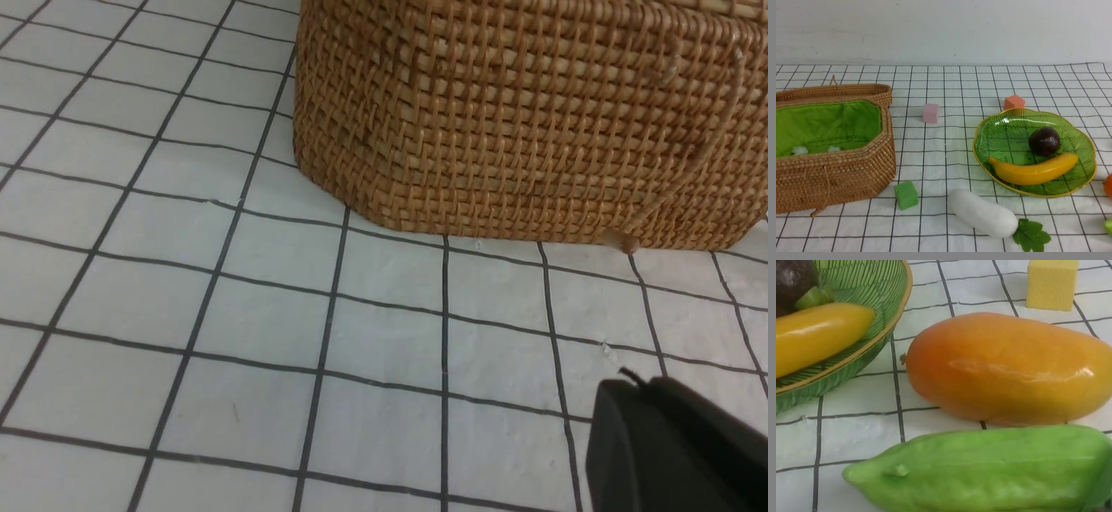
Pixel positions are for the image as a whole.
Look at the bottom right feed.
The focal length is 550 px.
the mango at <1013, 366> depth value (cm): 30.3
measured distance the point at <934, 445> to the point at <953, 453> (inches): 0.4
